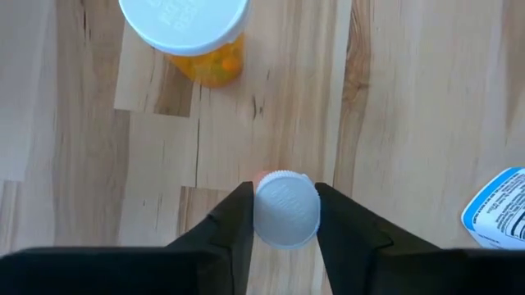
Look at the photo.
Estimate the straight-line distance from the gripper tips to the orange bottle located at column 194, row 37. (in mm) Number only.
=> 69
